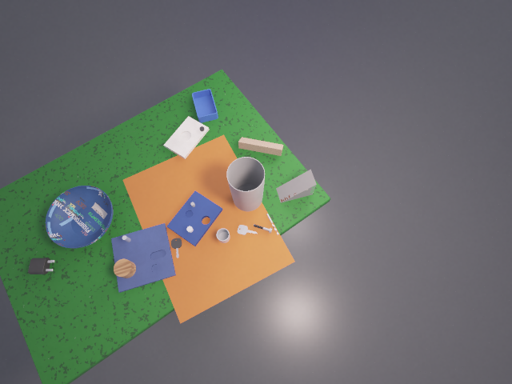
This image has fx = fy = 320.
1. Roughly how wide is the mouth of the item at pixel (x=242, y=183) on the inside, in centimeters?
8.8
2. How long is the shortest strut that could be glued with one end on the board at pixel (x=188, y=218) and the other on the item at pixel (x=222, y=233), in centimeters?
3.2
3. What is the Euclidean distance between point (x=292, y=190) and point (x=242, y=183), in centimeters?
14.4
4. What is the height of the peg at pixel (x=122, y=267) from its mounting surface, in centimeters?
3.4
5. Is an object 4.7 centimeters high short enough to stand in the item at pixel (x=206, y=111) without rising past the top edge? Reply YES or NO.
NO.
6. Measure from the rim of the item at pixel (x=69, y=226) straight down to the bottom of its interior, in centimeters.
4.6
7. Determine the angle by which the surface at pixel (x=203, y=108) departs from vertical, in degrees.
90
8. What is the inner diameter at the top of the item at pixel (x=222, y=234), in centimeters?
3.0
